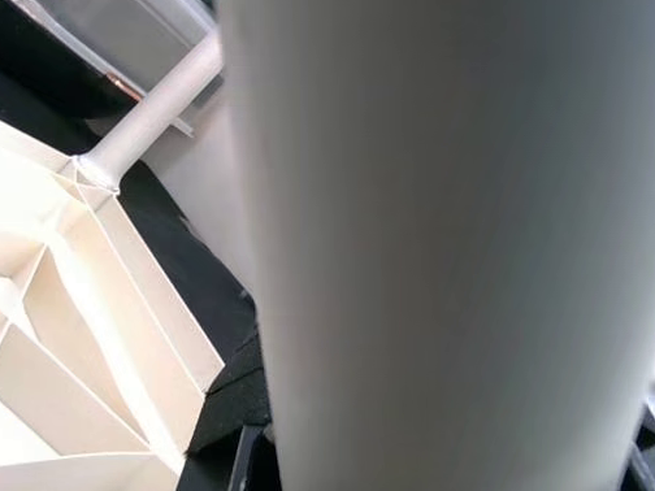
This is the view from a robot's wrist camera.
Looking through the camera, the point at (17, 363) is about 0.275 m away.
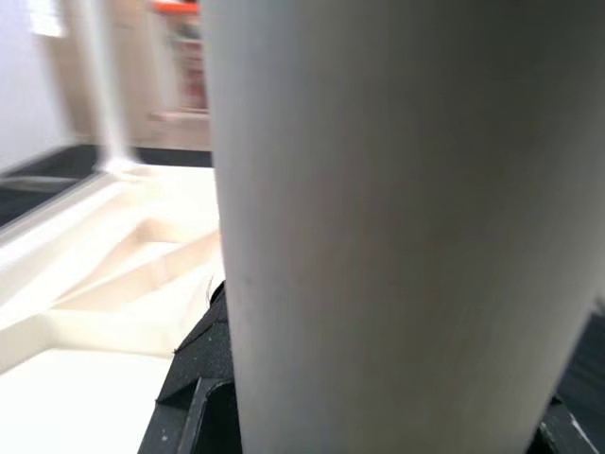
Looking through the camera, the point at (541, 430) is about 0.061 m away.
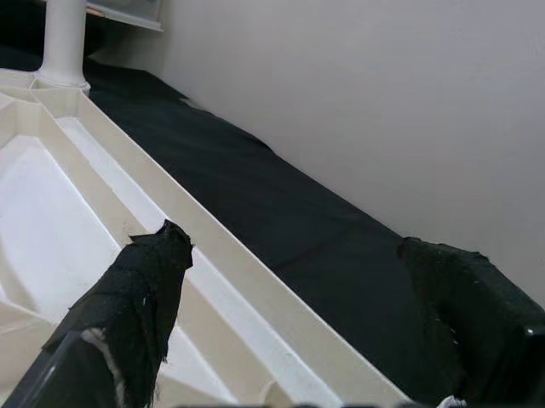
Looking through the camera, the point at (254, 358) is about 0.192 m away.
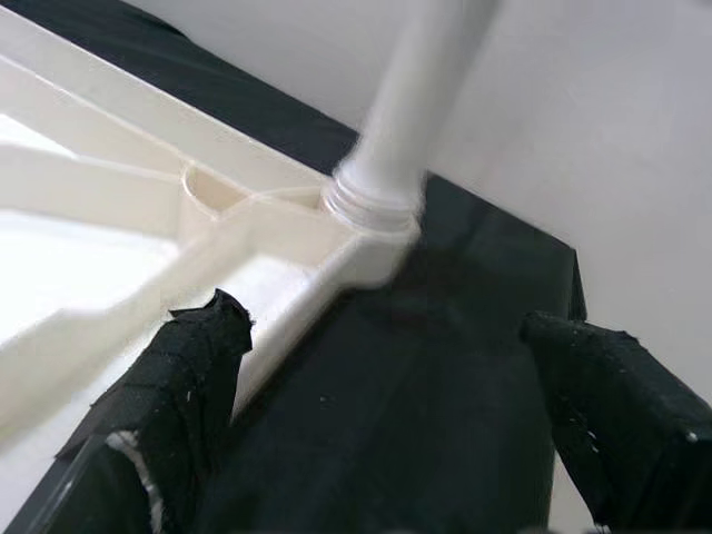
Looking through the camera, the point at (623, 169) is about 0.421 m away.
